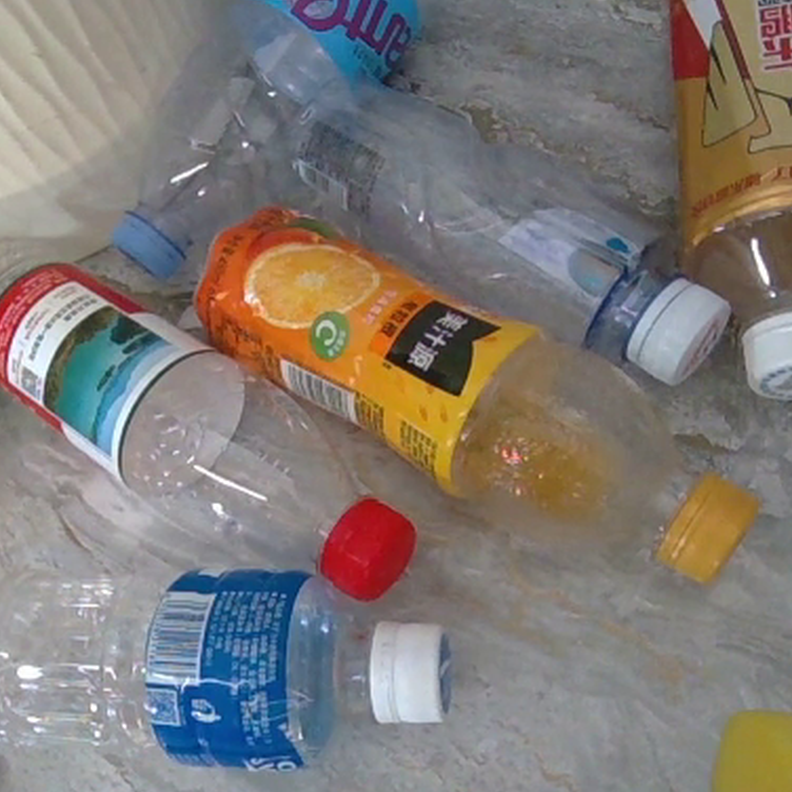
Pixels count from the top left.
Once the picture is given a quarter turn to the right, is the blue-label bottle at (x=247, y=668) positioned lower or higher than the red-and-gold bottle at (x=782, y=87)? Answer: higher
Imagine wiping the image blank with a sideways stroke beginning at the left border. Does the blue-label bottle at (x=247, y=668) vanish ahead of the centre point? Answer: yes
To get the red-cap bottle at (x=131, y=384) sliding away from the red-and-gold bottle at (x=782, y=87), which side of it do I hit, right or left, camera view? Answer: right
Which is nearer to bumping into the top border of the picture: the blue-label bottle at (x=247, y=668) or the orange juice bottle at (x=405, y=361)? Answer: the orange juice bottle
